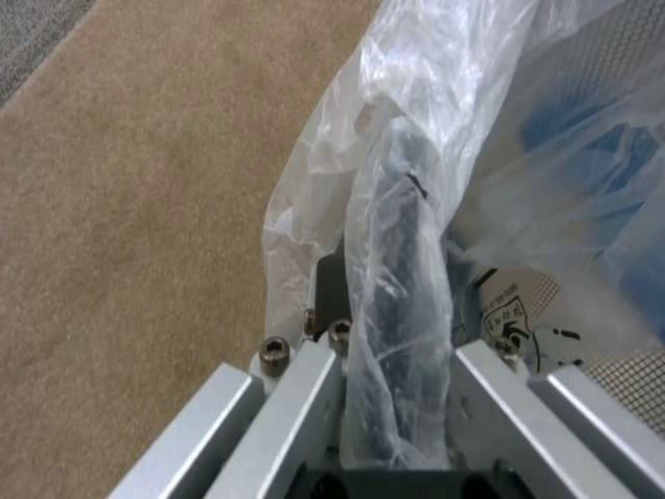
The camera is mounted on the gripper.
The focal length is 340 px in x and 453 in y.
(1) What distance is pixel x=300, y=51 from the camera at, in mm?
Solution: 545mm.
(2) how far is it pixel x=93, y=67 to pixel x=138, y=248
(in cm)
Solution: 20.9cm.
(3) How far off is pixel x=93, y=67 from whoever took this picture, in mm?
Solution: 442mm.
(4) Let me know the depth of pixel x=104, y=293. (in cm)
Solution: 36.6cm.
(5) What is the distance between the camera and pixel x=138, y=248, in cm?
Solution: 39.0cm.
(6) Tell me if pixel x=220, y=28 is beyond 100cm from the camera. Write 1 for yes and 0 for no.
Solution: 0
